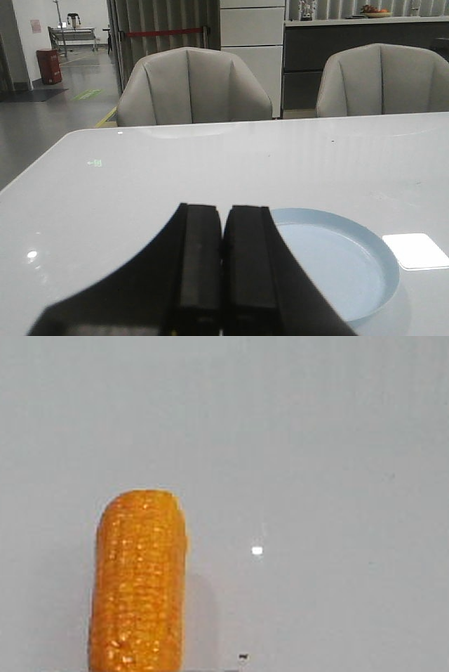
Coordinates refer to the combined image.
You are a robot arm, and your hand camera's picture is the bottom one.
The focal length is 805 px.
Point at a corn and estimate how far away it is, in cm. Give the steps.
Pixel: (140, 576)
Edges: (92, 602), (183, 604)
Span in the image = √((183 - 92)² + (604 - 602)²) = 91 px
True span ≈ 3.9 cm
Distance from the camera = focal length × true span / span in the image = 805 × 3.9 / 91 = 34.5 cm
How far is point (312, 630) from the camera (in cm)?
36.5
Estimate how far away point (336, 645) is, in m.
0.35
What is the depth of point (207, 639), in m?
0.37
